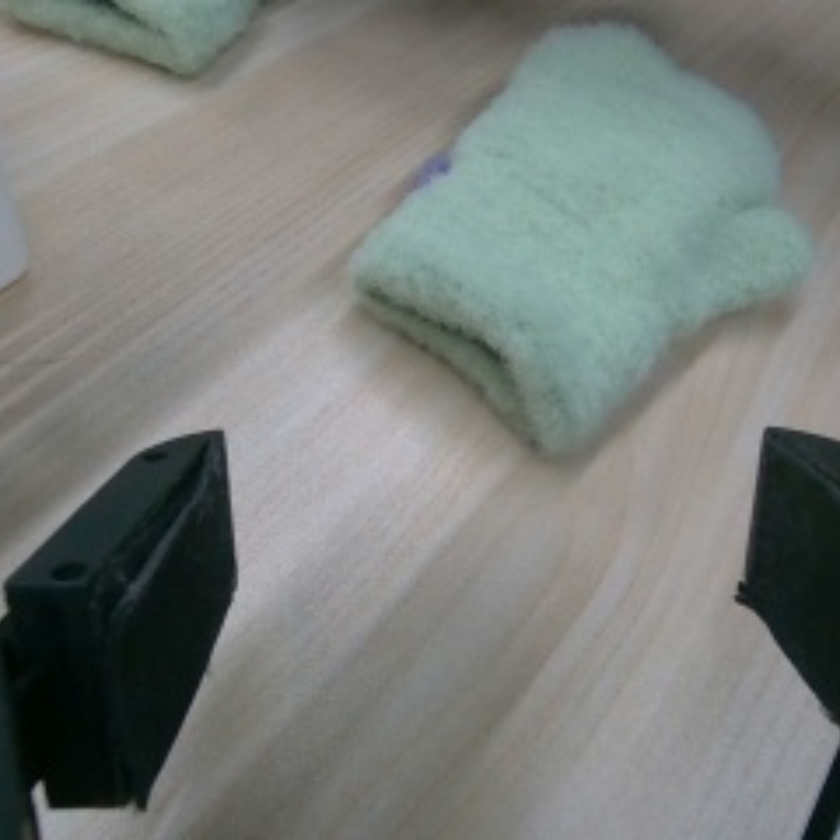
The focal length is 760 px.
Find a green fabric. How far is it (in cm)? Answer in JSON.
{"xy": [600, 232], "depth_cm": 16.0}
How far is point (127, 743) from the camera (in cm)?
6.6
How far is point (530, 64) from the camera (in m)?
0.194
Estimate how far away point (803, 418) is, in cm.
16.8
